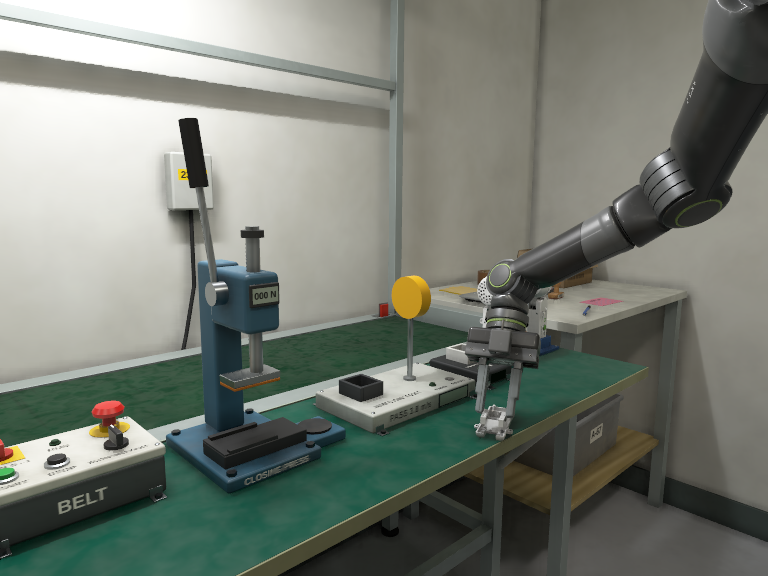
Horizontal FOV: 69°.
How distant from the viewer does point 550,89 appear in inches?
87.45

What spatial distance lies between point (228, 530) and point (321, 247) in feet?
3.503

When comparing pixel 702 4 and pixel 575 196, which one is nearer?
pixel 702 4

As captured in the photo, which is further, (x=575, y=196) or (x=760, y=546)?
(x=575, y=196)

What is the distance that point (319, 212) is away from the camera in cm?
158.9

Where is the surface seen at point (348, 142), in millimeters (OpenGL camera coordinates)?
(-104, 427, -1629)

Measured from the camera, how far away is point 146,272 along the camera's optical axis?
1273 mm

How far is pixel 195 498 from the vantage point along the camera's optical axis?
26.66 inches

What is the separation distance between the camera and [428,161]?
187.4cm

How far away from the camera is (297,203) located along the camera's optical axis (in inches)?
60.36

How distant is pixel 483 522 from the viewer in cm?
154.1

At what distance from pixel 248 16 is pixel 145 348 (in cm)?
84.2

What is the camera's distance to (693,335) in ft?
6.344

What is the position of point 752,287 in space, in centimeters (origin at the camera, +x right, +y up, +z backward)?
(118.7, 0.2, -179.0)

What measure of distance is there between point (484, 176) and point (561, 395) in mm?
1228

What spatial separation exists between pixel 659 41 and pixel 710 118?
1582mm

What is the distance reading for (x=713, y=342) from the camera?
1890 millimetres

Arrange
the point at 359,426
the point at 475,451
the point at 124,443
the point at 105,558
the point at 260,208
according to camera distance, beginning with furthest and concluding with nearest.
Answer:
the point at 260,208 > the point at 359,426 > the point at 475,451 > the point at 124,443 > the point at 105,558

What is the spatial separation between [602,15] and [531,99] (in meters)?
0.377

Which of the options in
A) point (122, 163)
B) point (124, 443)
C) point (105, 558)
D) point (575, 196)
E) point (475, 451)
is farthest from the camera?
point (575, 196)

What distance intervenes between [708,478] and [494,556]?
93.0cm

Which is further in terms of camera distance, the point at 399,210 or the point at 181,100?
the point at 399,210

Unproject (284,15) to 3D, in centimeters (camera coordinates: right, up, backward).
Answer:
(-25.7, 70.4, -143.5)
